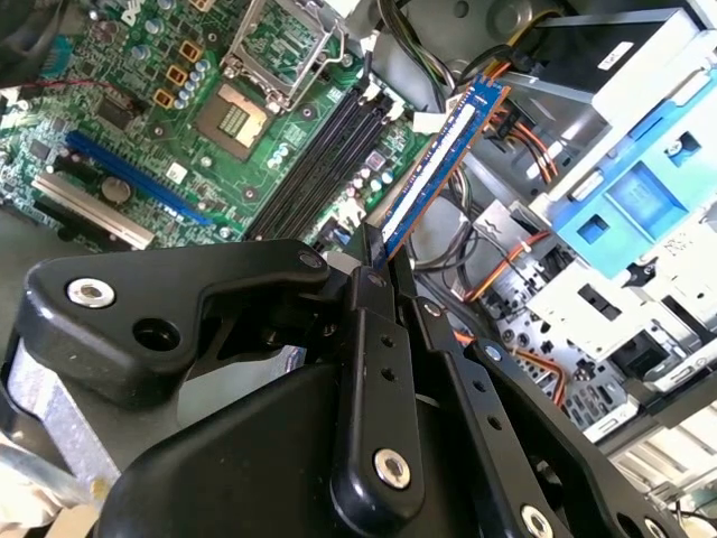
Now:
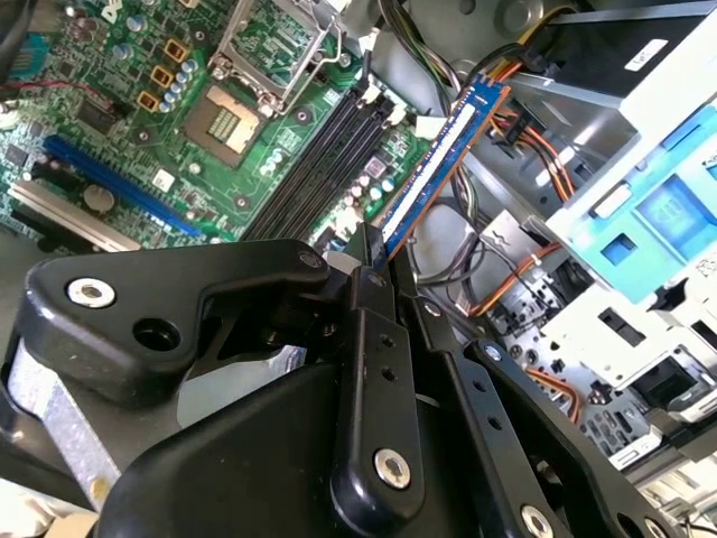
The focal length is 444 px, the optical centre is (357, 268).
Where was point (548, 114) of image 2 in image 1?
[536, 111]
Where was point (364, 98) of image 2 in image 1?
[365, 95]
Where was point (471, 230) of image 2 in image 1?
[465, 219]
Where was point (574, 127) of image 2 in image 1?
[559, 122]
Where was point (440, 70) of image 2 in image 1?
[436, 69]
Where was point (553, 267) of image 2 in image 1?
[543, 254]
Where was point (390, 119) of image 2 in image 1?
[389, 115]
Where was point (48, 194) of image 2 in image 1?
[68, 186]
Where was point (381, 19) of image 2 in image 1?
[381, 22]
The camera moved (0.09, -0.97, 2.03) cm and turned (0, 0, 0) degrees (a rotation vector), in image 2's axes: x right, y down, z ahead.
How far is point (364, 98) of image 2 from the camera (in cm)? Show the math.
In image 1: (365, 95)
Lens distortion: small
Corrected for the turn = (365, 95) rotated by (0, 0, 0) degrees = (365, 95)
Disparity in y = 95 - 98 = -3 px, too small to triangulate
Depth: about 27.2 cm
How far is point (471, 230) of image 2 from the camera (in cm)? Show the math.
In image 1: (465, 219)
Lens distortion: small
Corrected for the turn = (465, 219) rotated by (0, 0, 0) degrees = (465, 219)
Disparity in y = 219 - 230 = -11 px
Pixels from centre = 219 - 268 = -49 px
Depth = (focal length * move down - pixels from centre * move ahead) / disparity = (444 * (-0.97) - (-49) * 2.03) / (-11) = (-430.68 - (-99.47)) / (-11) = -331.21 / (-11) = 30.1 cm
